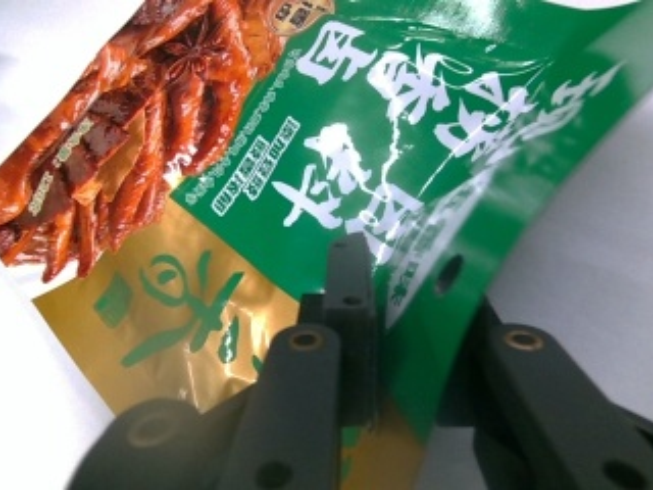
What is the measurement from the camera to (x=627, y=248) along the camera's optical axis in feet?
0.342

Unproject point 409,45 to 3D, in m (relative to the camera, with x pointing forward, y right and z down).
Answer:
(0.131, 0.025, -0.059)

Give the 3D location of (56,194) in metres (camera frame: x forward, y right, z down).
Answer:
(0.171, -0.101, -0.019)

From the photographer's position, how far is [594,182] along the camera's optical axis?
11.3cm

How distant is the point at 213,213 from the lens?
138 millimetres

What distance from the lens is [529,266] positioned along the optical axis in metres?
0.111

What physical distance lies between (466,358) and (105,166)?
0.143 meters

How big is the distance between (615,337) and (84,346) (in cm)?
15.0

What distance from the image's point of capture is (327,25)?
153mm

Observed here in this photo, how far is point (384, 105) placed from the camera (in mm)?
134

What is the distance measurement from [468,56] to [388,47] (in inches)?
1.20

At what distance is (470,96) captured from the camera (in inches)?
4.38

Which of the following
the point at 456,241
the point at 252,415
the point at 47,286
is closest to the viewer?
the point at 252,415

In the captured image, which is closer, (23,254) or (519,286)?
(519,286)

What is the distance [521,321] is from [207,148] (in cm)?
11.0

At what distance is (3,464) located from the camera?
0.473ft

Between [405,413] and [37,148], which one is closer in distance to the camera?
[405,413]

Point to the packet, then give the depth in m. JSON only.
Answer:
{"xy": [409, 154], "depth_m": 0.122}
